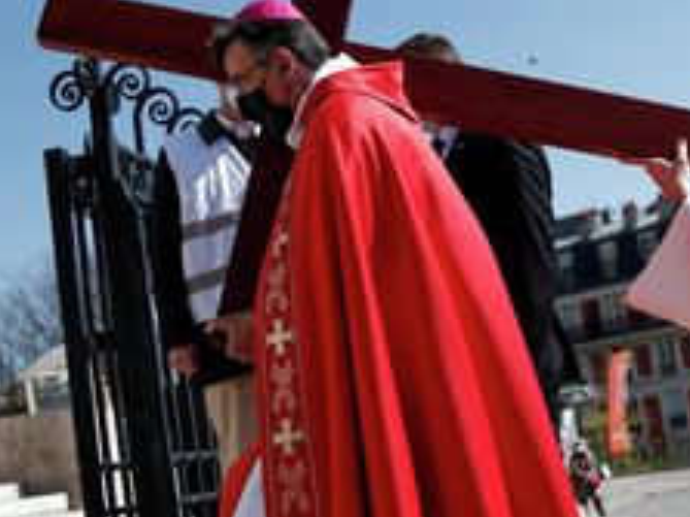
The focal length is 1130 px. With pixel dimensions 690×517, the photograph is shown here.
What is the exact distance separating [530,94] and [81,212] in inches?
89.5

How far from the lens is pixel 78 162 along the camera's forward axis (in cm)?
474

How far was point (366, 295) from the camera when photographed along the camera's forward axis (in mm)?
2365

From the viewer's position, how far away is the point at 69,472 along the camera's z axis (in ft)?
34.7

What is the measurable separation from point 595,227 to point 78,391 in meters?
60.7

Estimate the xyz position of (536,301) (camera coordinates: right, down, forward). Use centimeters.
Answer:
(58, 13, 335)

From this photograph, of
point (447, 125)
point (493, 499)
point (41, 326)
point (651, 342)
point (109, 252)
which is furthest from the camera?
point (651, 342)

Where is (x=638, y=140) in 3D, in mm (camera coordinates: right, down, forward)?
(796, -318, 3019)

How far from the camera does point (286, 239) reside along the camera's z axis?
101 inches

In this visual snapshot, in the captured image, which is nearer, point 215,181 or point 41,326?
point 215,181

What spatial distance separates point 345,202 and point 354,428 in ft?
1.57

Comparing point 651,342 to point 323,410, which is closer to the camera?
point 323,410

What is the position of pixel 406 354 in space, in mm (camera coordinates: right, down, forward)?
(132, 200, 2358)

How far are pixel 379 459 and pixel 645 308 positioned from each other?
0.80 meters

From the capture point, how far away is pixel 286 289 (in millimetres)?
2550

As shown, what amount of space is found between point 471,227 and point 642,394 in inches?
2335

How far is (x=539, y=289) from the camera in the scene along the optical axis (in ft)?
11.1

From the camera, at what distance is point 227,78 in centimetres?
308

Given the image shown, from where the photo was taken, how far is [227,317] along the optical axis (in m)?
2.79

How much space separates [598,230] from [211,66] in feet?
202

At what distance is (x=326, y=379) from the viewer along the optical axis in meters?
2.39

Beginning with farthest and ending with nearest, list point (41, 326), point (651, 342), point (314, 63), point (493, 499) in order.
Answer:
point (651, 342) → point (41, 326) → point (314, 63) → point (493, 499)

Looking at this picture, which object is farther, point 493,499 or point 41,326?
point 41,326
